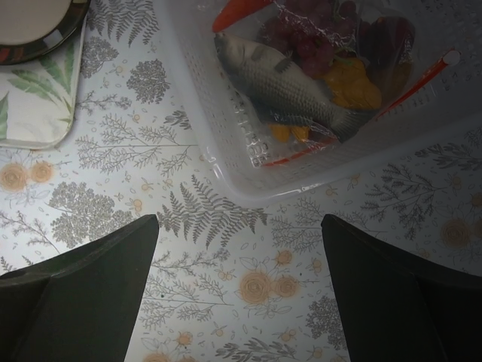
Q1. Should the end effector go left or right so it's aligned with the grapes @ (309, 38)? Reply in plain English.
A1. My answer: right.

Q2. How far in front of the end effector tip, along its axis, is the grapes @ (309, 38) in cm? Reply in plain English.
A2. About 23.3 cm along the axis.

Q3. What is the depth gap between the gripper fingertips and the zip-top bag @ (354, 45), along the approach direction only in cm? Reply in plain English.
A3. 22.5 cm from the fingertips.

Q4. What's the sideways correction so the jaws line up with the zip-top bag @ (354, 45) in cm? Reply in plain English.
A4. About 11.8 cm right.

